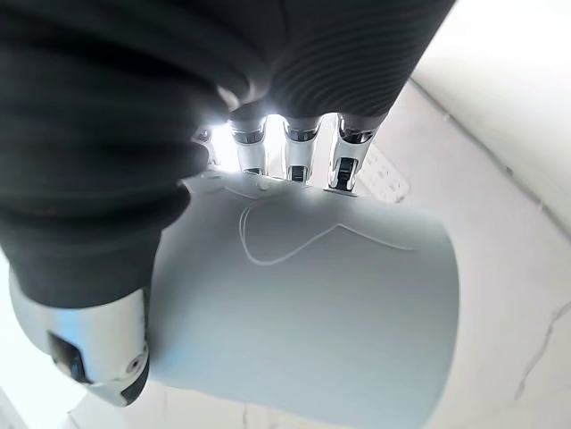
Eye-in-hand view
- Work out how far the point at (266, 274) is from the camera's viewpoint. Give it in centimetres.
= 9.1
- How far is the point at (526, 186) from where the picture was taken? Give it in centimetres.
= 56.7
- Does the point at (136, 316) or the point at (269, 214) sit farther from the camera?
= point at (269, 214)
